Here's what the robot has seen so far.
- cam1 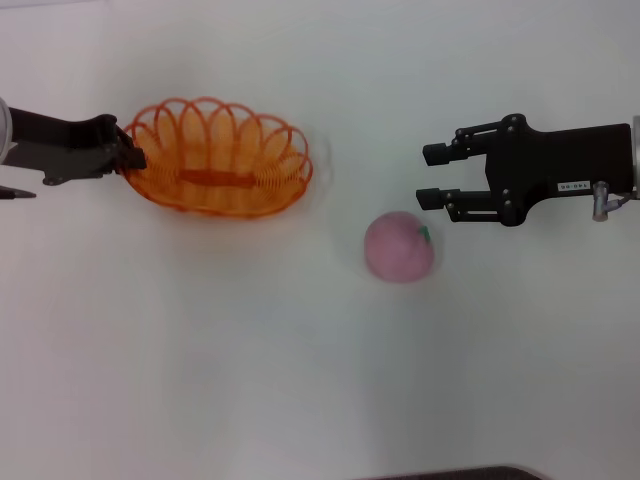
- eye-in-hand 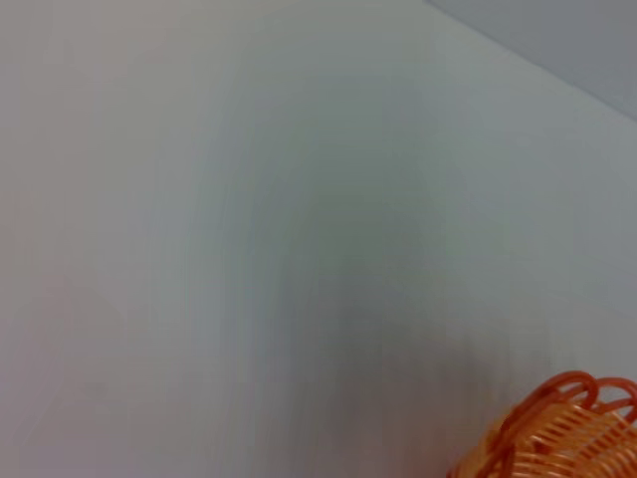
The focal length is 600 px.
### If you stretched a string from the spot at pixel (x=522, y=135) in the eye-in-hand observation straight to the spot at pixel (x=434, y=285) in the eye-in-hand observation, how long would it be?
Approx. 0.129 m

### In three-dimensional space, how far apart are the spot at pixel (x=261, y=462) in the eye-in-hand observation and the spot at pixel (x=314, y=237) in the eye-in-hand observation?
Approx. 0.086 m

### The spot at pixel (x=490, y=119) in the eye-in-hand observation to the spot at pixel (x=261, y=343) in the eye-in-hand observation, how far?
Approx. 0.198 m

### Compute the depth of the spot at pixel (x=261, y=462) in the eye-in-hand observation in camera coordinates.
Approx. 0.197 m

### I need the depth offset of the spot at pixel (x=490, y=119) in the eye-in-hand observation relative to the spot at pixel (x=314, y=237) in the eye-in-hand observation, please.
Approx. 0.096 m

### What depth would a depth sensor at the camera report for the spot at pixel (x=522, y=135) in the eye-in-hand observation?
Approx. 0.348 m

